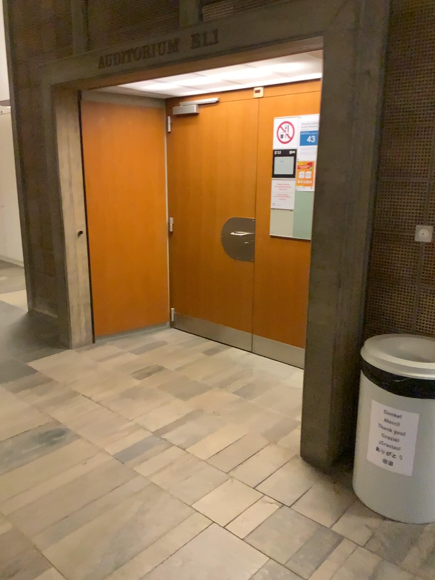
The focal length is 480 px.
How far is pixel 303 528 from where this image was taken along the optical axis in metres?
2.06

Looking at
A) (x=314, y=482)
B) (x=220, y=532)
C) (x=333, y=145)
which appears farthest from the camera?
(x=314, y=482)

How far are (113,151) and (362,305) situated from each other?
2511mm

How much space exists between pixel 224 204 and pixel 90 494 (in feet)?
8.18

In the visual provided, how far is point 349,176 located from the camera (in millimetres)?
2289

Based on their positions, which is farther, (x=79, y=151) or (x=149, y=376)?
(x=79, y=151)

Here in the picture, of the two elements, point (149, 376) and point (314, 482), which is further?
point (149, 376)

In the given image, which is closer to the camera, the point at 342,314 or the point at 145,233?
the point at 342,314

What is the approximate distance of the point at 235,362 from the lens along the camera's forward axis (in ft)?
12.8

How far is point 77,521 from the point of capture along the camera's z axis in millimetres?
2090

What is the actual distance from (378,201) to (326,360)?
844mm

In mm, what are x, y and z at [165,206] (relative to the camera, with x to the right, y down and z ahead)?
(-478, -724, 4496)

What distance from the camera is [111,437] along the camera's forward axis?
9.04 ft

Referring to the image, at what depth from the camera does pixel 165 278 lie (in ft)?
15.2

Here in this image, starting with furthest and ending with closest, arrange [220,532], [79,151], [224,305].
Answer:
1. [224,305]
2. [79,151]
3. [220,532]

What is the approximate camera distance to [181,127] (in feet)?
13.8

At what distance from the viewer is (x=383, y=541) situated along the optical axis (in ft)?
6.57

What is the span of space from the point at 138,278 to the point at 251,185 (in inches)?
54.7

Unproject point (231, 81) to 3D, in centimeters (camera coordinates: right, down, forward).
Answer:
(10, -139, 331)

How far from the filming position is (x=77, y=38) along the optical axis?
3.80 meters

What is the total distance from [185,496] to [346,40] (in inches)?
85.7

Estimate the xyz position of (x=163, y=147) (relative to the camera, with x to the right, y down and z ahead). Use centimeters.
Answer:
(-48, -123, 435)

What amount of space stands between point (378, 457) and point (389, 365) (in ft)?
1.43
